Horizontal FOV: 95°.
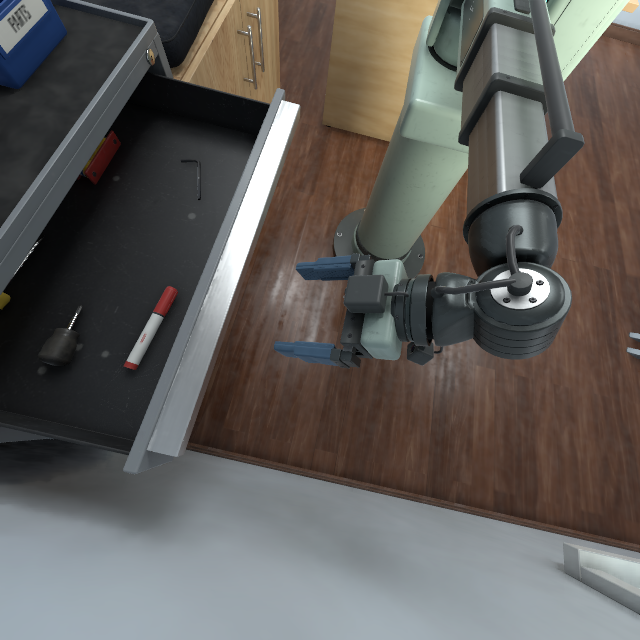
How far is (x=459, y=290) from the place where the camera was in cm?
23.3

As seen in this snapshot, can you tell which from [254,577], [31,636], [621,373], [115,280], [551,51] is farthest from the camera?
[621,373]

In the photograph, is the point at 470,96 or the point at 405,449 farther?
the point at 405,449

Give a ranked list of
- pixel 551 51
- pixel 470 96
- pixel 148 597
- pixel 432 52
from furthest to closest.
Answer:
pixel 432 52 → pixel 470 96 → pixel 551 51 → pixel 148 597

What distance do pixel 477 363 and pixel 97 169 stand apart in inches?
59.66

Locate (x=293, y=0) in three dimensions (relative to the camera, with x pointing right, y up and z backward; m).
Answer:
(-0.197, 2.374, -2.164)

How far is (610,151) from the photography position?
1.98 meters

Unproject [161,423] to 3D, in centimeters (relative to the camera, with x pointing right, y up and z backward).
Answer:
(-18.0, -11.8, -33.1)

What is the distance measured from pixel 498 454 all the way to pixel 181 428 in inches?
54.87

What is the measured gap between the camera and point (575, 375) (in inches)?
55.87

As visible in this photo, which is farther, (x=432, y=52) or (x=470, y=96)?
(x=432, y=52)

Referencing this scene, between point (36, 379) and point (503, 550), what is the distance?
1.03 metres

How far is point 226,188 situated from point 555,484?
167.1cm

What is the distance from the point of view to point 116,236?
498 mm

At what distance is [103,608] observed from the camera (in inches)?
9.89

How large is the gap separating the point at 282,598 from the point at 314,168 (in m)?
1.79

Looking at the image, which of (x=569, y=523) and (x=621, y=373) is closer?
(x=569, y=523)

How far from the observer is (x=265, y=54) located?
1.12 m

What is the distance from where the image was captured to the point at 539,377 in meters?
1.40

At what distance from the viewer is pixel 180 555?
36.2 cm

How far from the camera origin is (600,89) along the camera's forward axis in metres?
2.20

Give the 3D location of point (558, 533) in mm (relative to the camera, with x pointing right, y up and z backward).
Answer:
(910, -814, -1111)

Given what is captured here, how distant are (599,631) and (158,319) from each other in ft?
2.58
